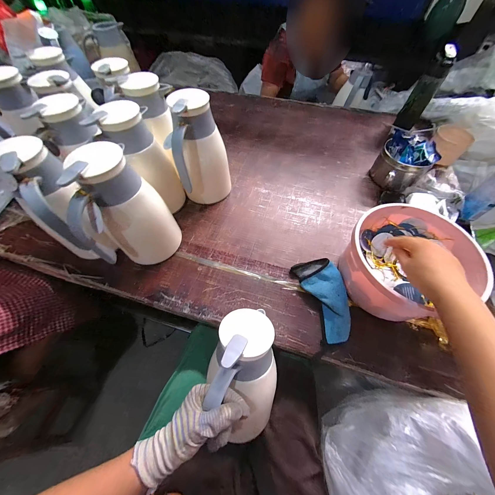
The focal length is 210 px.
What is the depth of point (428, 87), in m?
0.696
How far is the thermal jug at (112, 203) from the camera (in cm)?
43.4
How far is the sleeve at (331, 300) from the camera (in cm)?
45.2
